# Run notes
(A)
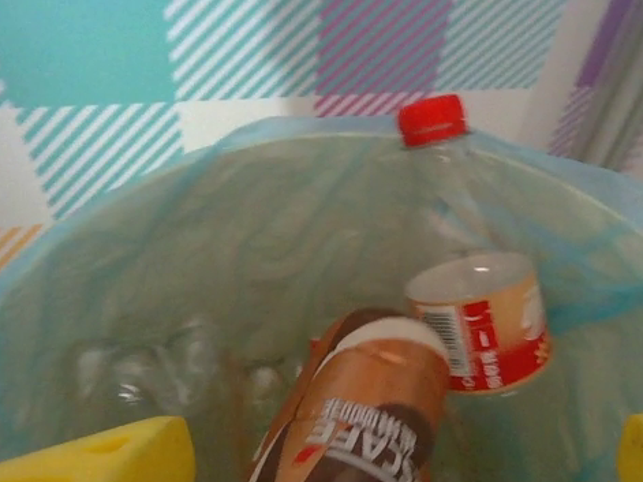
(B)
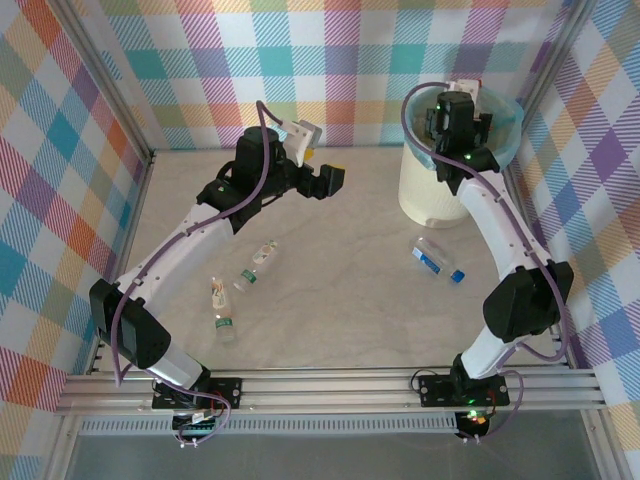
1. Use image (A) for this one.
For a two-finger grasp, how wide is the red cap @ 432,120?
~1.9 centimetres
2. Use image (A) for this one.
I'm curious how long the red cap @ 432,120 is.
~2.9 centimetres
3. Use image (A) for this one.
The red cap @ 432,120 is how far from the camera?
~22.8 centimetres
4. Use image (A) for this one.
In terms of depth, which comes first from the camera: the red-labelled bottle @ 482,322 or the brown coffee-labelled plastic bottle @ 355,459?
the brown coffee-labelled plastic bottle
